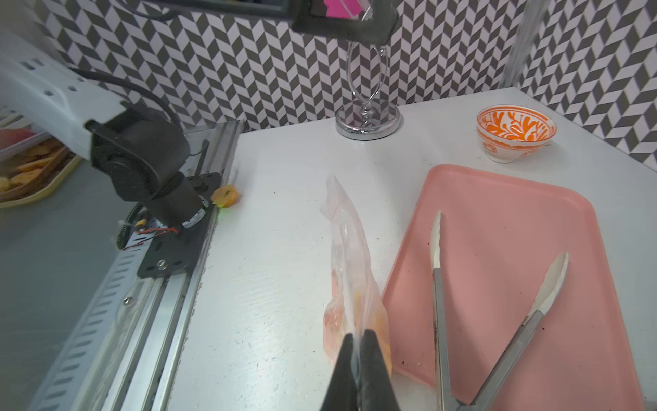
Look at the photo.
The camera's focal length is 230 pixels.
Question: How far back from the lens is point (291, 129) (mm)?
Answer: 539 mm.

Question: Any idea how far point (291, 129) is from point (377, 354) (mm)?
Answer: 532 mm.

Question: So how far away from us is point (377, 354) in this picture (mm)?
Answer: 78 mm.

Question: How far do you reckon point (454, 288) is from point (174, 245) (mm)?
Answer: 376 mm.

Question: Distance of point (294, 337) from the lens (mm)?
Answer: 245 mm.

